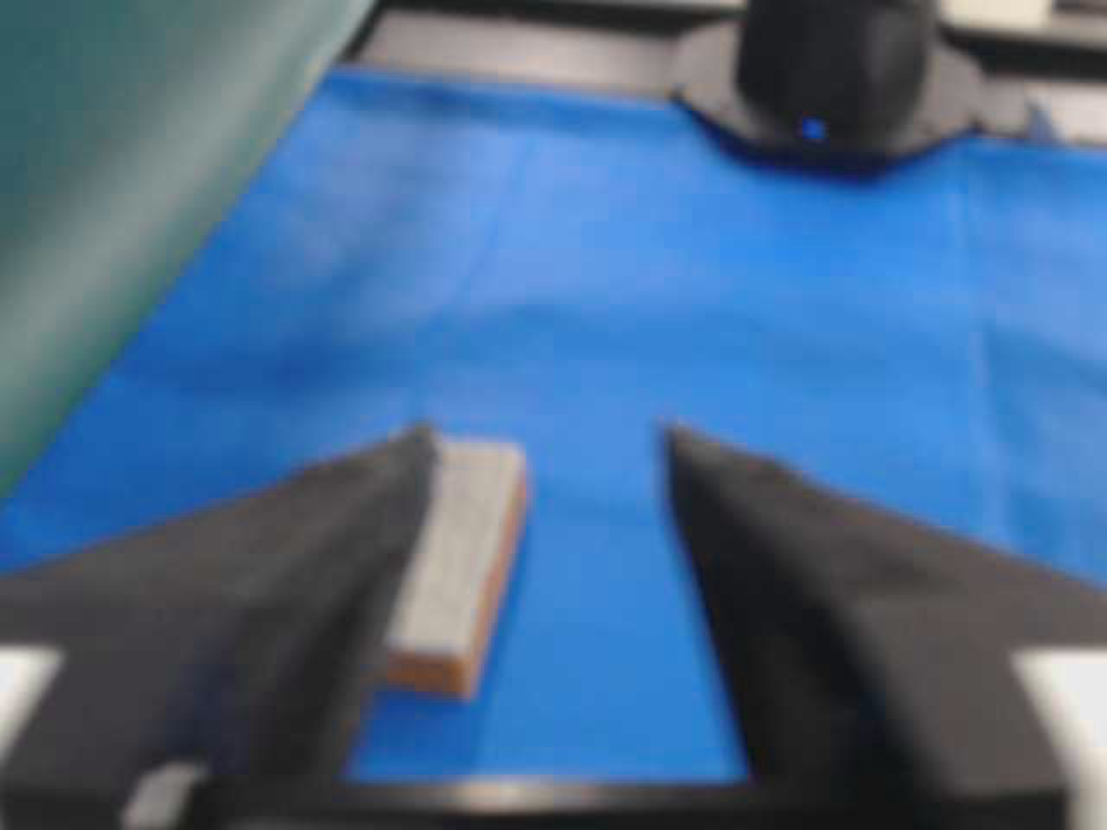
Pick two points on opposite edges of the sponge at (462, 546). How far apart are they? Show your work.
Physical size ≈ 11.3 cm
Edge pixels: (424, 695), (490, 441)
Apparent size = √((490 - 424)² + (695 - 441)²) = 262 px
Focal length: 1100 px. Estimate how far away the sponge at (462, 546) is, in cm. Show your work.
Distance from the camera = focal length · physical size / apparent size = 1100 · 11.3 / 262 = 47.4 cm
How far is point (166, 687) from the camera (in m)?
0.089
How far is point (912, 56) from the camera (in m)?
0.705
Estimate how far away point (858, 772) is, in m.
0.087
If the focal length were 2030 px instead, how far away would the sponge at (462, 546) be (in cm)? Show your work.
Distance from the camera = focal length · physical size / apparent size = 2030 · 11.3 / 262 = 87.6 cm
